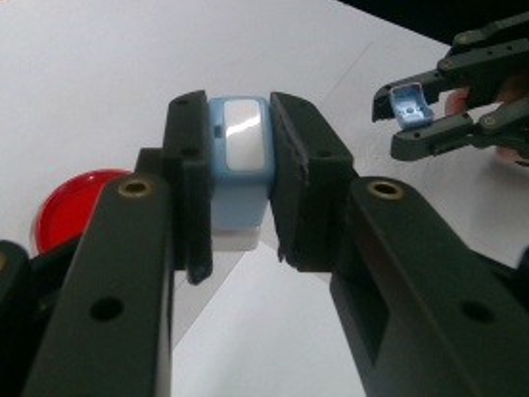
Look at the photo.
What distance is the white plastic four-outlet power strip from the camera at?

The camera can't see the white plastic four-outlet power strip from here.

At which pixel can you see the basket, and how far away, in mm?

I can't find the basket in this picture.

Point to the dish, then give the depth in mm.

(71,211), 228 mm

